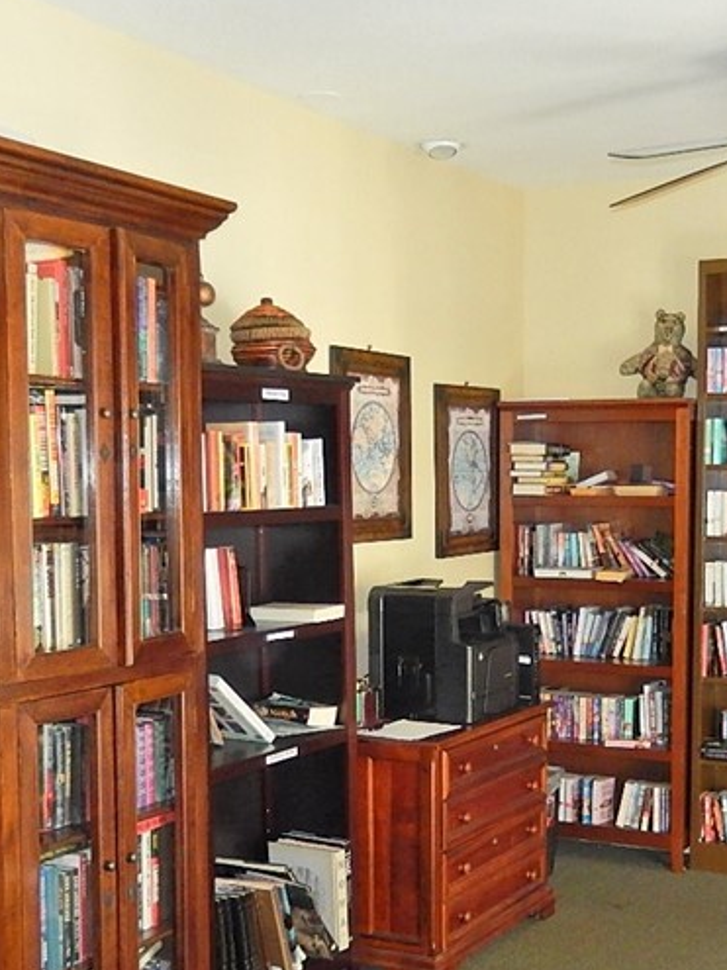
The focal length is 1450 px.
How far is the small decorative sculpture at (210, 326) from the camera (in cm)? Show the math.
Edge pixels: (203, 277), (209, 364)
Actual size ≈ 22.4 cm
Size in pixels = sqrt((209 - 203)^2 + (364 - 277)^2) = 87 px
Depth = focal length * actual size / size in pixels = 1450 * 22.4 / 87 = 373.3 cm
